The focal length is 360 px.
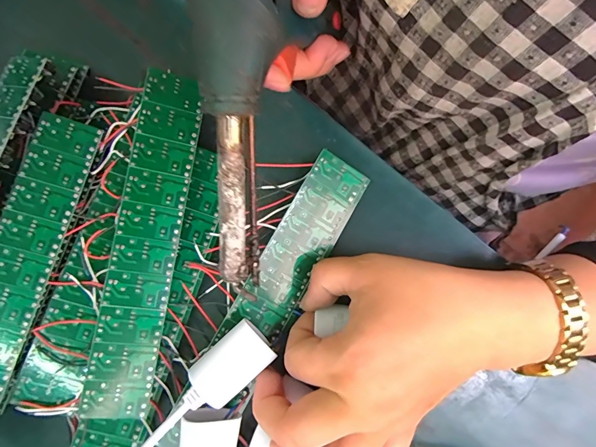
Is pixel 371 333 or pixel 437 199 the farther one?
pixel 437 199

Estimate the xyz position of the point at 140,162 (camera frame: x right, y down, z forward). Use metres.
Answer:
(-0.092, -0.036, 0.213)

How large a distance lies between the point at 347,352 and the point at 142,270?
0.126 m

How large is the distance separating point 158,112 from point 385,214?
0.509 feet

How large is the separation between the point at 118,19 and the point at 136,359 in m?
0.248

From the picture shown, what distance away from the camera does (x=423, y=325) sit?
0.167m

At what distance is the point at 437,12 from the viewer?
0.175 meters

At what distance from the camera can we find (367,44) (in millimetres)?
230

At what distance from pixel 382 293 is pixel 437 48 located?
126 millimetres

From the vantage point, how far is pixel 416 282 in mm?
180

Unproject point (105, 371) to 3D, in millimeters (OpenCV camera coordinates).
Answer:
(-107, 82, 202)

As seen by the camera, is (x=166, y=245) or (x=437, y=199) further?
(x=437, y=199)

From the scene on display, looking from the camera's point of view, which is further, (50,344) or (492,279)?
(50,344)

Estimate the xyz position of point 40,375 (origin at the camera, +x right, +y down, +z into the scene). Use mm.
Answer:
(-147, 87, 207)

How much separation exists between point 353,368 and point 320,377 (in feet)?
0.066

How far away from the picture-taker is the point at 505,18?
154mm

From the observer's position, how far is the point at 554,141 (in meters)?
0.185

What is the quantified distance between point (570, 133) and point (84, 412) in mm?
288

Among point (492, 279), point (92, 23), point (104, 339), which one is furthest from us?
point (92, 23)

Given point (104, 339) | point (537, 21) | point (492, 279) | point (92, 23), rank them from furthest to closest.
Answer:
point (92, 23) → point (104, 339) → point (492, 279) → point (537, 21)

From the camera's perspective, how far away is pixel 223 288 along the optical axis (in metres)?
0.228

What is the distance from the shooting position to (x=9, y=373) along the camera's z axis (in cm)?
19.9

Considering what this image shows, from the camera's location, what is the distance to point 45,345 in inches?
8.23
